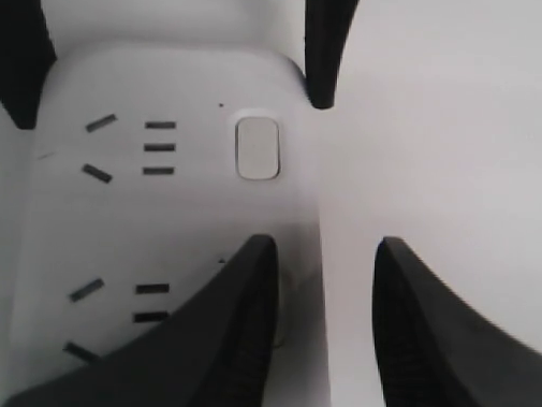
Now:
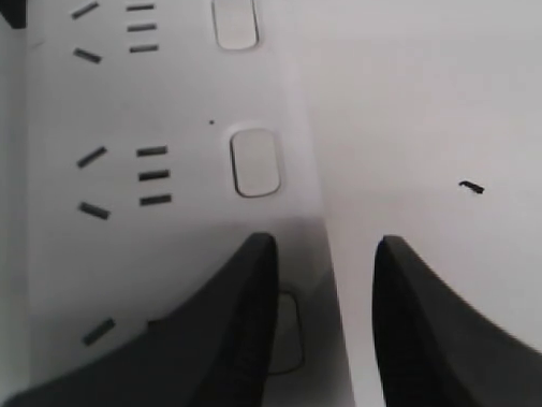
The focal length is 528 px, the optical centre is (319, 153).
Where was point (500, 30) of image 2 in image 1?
[513, 193]
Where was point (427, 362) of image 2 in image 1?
on the gripper
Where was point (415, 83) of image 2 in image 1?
[427, 240]
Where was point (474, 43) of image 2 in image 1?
[488, 204]
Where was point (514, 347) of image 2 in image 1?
on the gripper
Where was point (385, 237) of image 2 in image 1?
on the gripper
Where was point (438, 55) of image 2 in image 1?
[451, 213]
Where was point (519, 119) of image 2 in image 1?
[527, 290]
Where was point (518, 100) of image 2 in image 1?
[527, 269]
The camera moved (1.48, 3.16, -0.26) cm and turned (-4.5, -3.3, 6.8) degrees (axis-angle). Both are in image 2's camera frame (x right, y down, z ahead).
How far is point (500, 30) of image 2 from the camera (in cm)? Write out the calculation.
Same point in image 1: (513, 193)
Lens distortion: small
With the camera's turn undone = (513, 193) rotated by (4.5, 3.3, -6.8) degrees = (549, 126)
Disparity in y = 126 - 30 = 96 px
Pixels from centre = 126 - 153 = -27 px
Depth = (focal length · move down - pixels from centre · move ahead) / disparity = (528 · 3.16 - (-27) · (-0.26)) / 96 = (1668.48 - 7.02) / 96 = 1661.46 / 96 = 17.3 cm
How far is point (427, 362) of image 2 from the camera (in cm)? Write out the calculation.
Same point in image 1: it moves with the camera, so can't triangulate
Depth ≈ 7.2 cm
